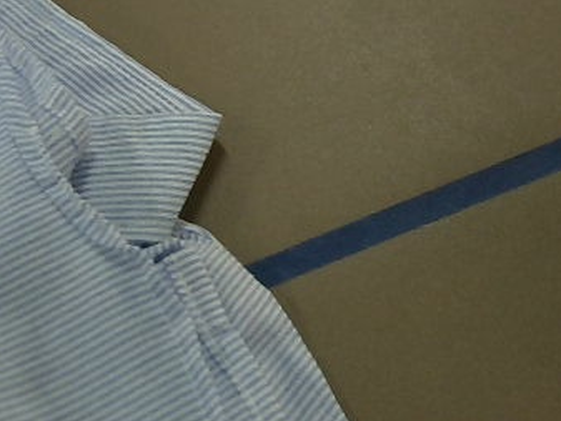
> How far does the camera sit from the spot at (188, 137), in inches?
It's roughly 10.0in from the lens.
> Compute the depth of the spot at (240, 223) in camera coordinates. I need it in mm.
Roughly 247mm from the viewpoint.
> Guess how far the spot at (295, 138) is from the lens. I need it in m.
It's 0.256m away.
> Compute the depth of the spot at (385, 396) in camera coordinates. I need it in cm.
Estimated at 21.9cm.
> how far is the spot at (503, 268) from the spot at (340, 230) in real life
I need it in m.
Looks like 0.050m.
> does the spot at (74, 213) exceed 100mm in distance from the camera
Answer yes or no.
yes
